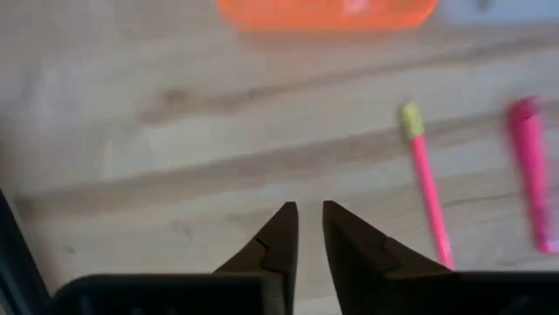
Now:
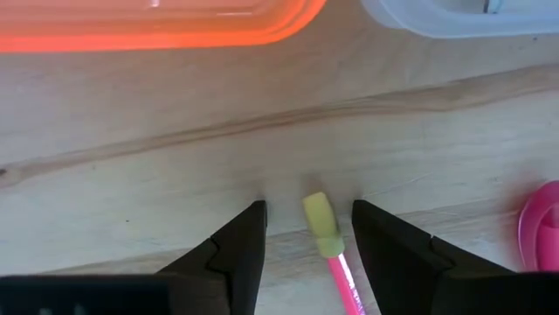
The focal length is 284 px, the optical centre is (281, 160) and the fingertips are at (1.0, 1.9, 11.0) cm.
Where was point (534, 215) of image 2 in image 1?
[519, 118]
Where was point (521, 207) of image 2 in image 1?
[511, 115]
